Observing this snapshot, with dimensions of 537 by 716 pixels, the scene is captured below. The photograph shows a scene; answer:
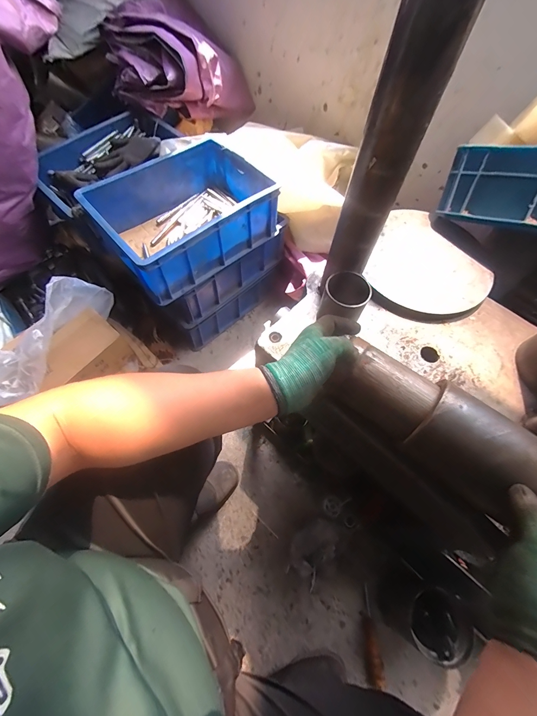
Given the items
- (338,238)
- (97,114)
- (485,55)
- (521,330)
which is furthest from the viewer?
(97,114)

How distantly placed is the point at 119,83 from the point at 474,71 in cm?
94.0

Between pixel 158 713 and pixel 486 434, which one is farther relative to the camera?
pixel 486 434

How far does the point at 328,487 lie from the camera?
835mm

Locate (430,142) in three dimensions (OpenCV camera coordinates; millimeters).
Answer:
(439, -584, 829)

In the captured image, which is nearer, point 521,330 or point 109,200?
point 521,330

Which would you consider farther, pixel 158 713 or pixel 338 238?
pixel 338 238

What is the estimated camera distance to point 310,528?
2.434 ft

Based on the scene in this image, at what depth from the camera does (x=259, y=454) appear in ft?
2.795

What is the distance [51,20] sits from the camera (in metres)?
0.638

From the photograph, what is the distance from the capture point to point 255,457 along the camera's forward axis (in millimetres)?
849

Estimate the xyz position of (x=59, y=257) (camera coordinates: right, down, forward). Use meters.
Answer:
(-0.716, -0.343, 1.048)

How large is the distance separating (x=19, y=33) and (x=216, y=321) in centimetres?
70.8

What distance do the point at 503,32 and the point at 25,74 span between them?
1.280 metres

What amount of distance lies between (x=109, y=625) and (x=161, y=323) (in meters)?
0.773

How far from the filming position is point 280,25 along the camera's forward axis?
85.3cm

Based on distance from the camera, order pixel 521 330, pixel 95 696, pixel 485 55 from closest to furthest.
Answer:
pixel 95 696 → pixel 521 330 → pixel 485 55

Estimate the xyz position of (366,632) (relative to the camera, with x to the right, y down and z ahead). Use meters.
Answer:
(0.221, 0.618, 0.689)

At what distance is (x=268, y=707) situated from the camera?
1.255 feet

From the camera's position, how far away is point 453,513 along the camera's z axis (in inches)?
17.85

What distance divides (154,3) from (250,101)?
361 mm

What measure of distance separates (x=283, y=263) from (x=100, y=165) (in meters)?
0.608

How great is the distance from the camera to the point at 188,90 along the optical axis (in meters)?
0.834
